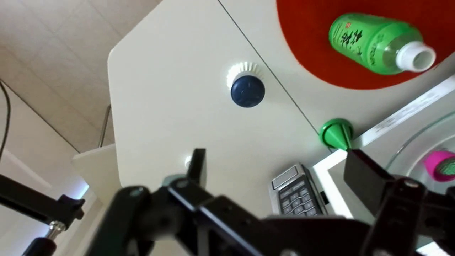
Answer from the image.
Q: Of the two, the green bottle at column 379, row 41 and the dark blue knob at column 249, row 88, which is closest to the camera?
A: green bottle
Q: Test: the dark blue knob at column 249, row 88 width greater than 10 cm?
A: No
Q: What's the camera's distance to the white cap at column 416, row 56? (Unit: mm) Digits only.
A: 285
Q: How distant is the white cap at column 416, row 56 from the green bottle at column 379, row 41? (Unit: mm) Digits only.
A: 46
